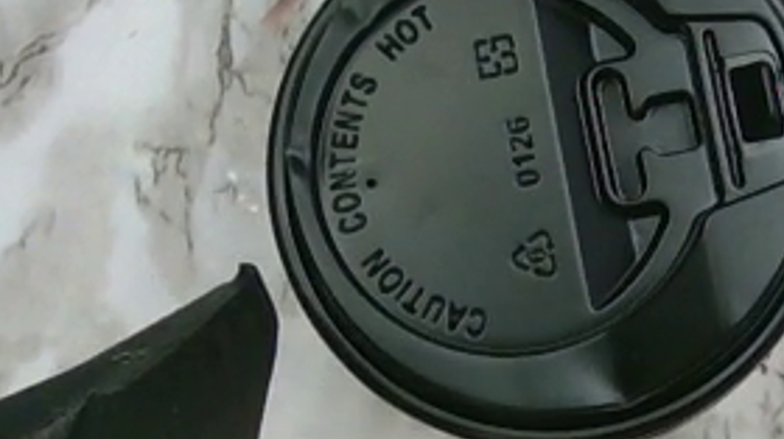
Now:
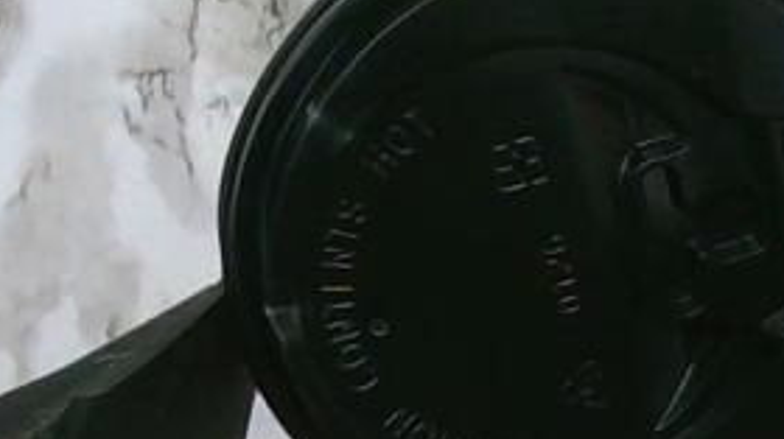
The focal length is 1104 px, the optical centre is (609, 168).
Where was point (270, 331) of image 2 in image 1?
moved
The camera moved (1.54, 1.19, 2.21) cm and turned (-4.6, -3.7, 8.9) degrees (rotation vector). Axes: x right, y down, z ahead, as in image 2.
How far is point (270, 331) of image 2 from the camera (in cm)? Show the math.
Match in image 1: it moved, so can't triangulate
Depth by eye ≈ 13.3 cm
